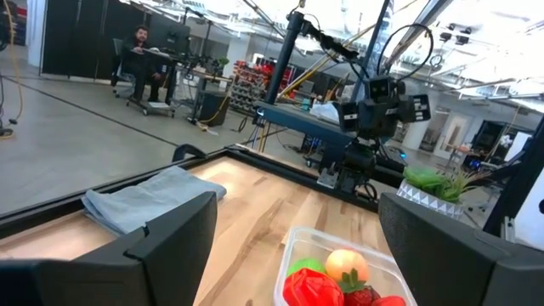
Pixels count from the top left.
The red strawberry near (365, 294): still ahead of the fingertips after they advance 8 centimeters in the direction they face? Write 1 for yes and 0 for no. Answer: 1
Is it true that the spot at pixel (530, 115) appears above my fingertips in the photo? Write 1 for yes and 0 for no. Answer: 1
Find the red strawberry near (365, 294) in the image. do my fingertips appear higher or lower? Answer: Higher
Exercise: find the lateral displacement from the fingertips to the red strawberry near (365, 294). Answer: Right: 9.8 centimeters
